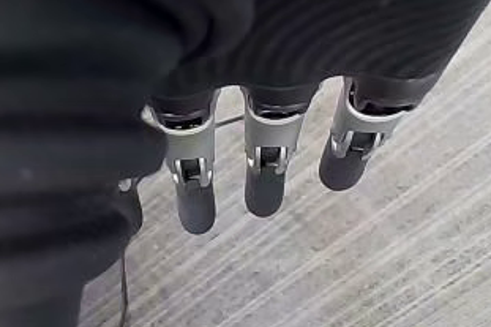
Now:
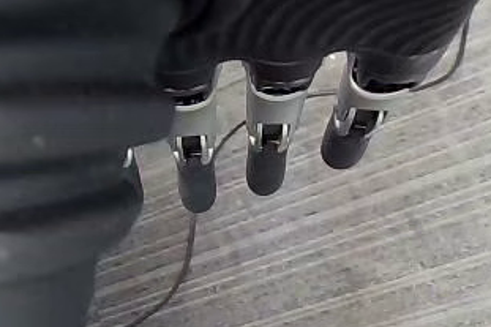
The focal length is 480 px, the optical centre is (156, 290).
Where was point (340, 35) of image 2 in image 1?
on the gripper
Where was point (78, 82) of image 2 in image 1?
on the gripper
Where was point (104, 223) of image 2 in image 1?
on the gripper
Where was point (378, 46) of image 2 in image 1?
on the gripper
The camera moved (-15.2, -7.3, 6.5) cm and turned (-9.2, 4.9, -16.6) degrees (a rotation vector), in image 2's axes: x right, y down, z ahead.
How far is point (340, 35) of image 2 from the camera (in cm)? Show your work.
Same point in image 1: it moves with the camera, so can't triangulate
Estimated depth ≈ 8.9 cm
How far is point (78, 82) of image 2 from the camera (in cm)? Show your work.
Same point in image 1: it moves with the camera, so can't triangulate
Estimated depth ≈ 5.5 cm
